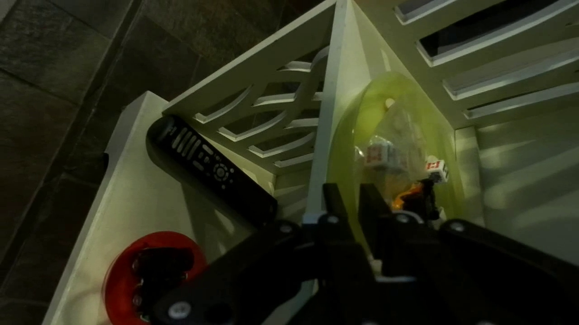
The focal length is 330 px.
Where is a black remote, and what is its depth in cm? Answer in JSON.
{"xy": [172, 136], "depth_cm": 42.1}
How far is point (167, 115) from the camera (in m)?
0.434
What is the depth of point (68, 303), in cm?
33.4
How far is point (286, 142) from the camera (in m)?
0.510
